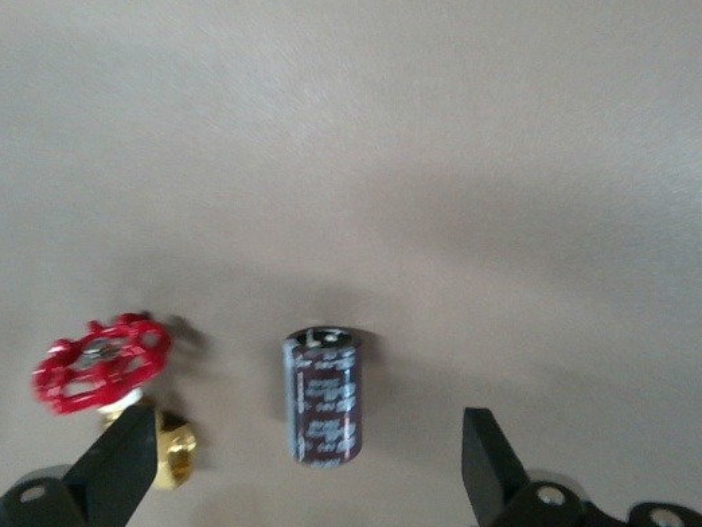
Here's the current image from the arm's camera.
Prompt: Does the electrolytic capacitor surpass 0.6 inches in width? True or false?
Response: true

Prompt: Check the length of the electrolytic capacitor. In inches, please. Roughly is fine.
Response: I'd guess 2 inches.

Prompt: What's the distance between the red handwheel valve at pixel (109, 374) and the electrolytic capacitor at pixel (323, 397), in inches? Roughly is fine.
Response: Around 3 inches.

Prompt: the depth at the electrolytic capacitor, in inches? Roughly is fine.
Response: It's 8 inches away.

